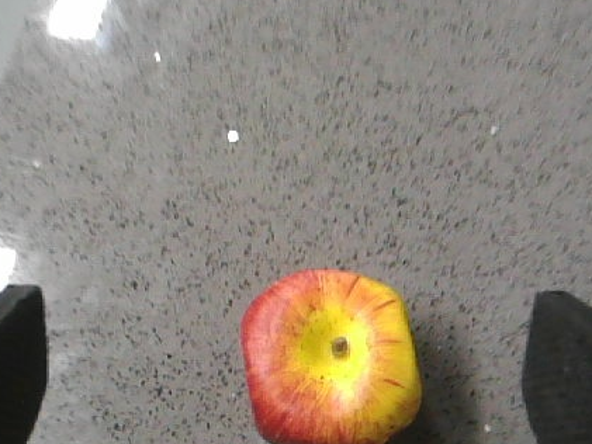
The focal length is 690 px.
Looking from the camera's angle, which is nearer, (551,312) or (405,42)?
(551,312)

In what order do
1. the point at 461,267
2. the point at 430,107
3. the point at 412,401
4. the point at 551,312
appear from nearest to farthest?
1. the point at 551,312
2. the point at 412,401
3. the point at 461,267
4. the point at 430,107

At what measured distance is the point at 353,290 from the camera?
0.840ft

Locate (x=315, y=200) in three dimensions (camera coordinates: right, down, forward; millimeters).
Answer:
(10, -11, 341)

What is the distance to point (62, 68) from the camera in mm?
372

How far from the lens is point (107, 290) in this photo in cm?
32.1

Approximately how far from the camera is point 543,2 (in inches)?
15.59

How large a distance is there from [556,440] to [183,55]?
0.313 meters

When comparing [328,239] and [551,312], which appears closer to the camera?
[551,312]

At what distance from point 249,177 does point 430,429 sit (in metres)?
0.142

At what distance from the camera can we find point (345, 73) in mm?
373

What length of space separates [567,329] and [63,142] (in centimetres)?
30.0

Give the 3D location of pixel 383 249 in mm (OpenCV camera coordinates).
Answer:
(41, 13, 331)

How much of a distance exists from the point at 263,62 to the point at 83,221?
12.8cm

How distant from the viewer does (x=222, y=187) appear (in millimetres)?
343

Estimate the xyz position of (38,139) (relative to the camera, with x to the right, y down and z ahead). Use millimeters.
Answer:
(-132, -42, 353)

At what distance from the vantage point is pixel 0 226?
33.4cm

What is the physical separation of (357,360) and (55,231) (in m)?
0.168

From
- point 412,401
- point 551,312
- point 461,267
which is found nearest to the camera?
point 551,312

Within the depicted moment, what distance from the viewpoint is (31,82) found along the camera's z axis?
369mm

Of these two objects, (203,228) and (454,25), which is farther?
(454,25)

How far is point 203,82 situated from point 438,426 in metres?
0.207

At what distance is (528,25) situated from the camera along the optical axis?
38.9cm
